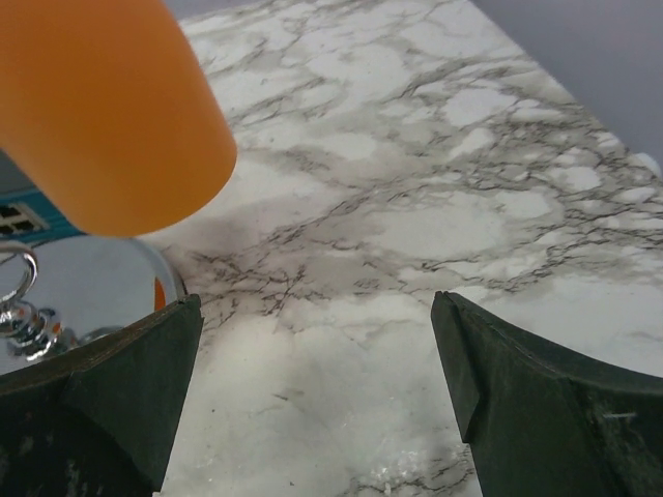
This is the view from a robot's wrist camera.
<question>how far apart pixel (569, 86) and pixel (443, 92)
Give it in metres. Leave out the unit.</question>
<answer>0.121</answer>
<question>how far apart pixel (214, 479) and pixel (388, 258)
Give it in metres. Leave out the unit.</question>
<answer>0.143</answer>
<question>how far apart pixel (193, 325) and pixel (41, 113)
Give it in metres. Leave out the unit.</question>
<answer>0.084</answer>
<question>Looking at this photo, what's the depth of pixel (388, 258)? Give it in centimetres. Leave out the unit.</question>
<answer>23.8</answer>
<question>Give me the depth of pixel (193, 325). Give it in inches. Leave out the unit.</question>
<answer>5.6</answer>
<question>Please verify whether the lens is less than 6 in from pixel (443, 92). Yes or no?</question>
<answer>no</answer>
